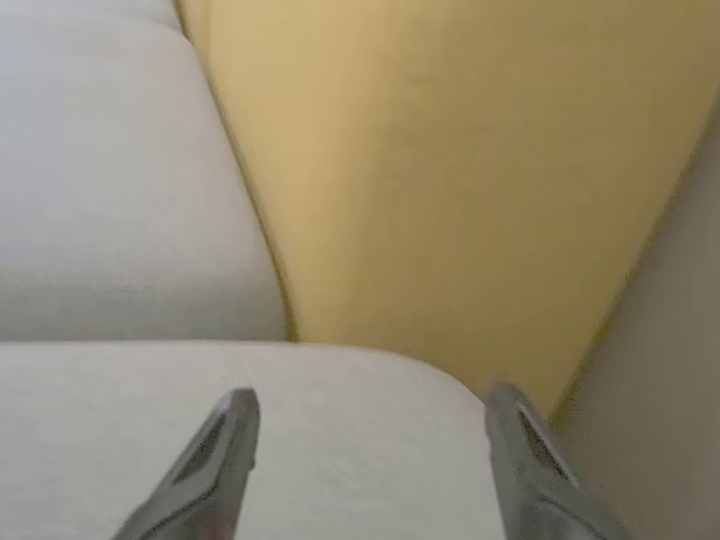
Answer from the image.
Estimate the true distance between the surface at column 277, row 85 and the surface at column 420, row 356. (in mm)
The distance is about 371 mm.
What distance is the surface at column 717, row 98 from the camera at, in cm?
Around 49.8 cm.
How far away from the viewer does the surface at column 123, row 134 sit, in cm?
66.4 cm.
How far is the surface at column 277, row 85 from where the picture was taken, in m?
The depth is 0.700 m.
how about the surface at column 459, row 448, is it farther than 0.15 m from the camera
Yes.
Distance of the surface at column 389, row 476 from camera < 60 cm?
Yes.
